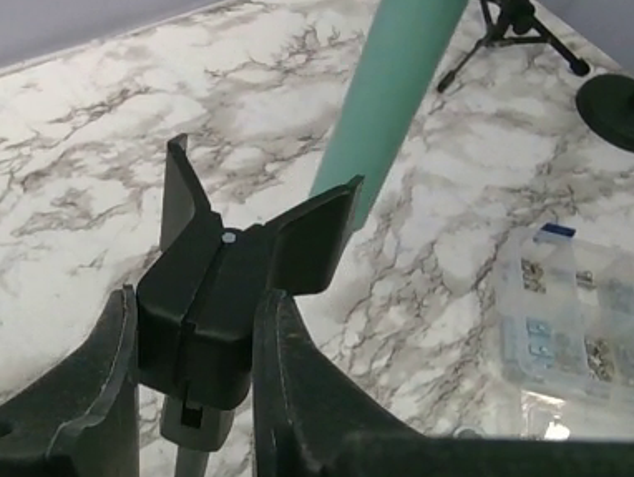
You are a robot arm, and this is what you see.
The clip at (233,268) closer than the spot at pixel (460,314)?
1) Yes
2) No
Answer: 1)
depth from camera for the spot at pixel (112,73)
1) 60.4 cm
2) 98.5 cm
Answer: 1)
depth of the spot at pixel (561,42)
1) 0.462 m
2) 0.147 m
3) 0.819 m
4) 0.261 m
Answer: 3)
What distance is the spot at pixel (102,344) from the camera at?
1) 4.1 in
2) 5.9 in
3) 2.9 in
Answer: 1)
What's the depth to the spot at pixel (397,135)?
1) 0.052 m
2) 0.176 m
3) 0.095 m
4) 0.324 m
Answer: 4)
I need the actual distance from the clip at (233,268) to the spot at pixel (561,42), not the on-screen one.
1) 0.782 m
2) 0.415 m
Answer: 1)
